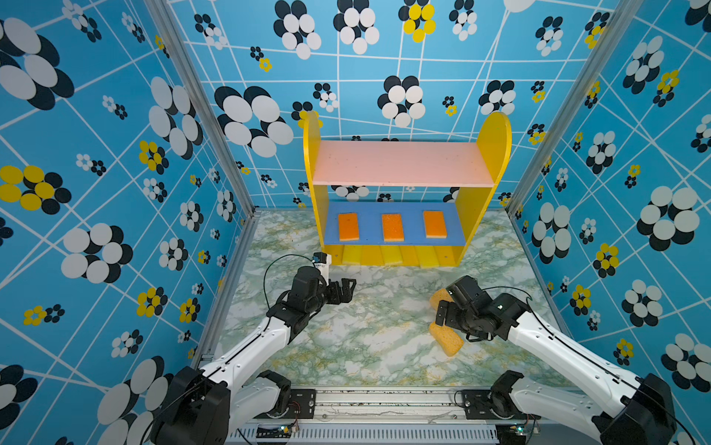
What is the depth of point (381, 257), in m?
1.04
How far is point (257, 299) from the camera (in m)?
0.97
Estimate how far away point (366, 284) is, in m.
1.00
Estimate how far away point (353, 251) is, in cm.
104.9
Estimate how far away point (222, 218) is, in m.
1.06
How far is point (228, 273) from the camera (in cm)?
108.7
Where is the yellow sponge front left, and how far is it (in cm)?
(352, 254), 104.6 cm
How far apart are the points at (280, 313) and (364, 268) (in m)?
0.47
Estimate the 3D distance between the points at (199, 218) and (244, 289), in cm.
29.0
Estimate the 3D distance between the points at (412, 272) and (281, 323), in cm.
57.3
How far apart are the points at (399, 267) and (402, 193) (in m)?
0.35
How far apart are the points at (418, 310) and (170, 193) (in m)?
0.84
